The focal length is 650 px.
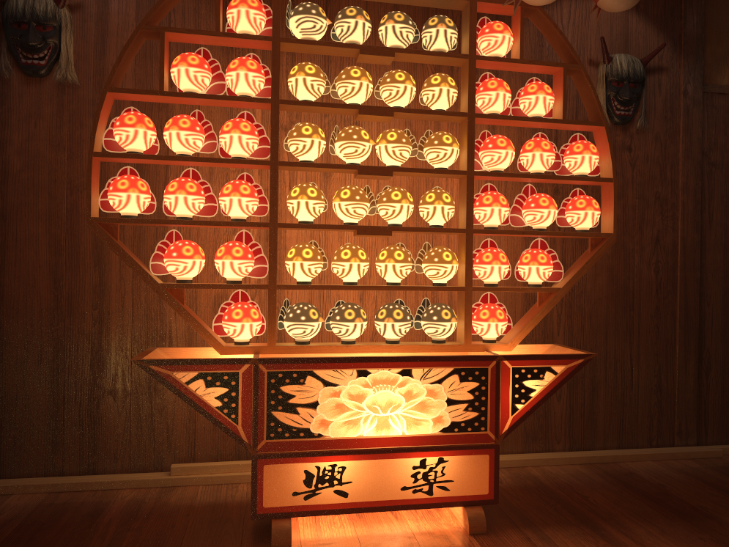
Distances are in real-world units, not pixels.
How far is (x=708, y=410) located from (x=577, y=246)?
1141 millimetres

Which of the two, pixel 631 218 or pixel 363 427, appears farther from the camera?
pixel 631 218

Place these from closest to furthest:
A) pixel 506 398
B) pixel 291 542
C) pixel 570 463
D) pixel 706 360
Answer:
pixel 291 542 → pixel 506 398 → pixel 570 463 → pixel 706 360

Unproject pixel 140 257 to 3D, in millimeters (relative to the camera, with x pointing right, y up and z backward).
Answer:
(-965, 68, -2877)

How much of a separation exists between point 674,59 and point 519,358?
1969mm

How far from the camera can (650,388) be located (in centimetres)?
323

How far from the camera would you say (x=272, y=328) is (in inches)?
92.1

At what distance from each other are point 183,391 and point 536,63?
177 centimetres

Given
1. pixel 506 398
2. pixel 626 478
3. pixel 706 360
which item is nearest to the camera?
pixel 506 398

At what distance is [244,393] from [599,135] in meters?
1.70

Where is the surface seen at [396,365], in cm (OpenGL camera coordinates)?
(11, -32, -227)

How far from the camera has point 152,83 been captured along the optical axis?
2881 mm

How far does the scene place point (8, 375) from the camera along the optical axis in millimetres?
2806

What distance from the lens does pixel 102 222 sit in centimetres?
226

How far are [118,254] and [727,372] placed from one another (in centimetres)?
300

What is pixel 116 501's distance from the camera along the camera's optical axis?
2.61 m

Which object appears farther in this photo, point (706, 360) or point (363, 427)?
point (706, 360)

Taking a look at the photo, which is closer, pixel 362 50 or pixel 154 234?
pixel 362 50

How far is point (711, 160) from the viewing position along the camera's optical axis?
10.7 ft

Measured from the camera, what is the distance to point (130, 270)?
2873 millimetres

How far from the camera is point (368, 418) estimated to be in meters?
2.26

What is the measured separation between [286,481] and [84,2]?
2.16m

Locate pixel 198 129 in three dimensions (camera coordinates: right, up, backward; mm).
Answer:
(-579, 503, -2312)
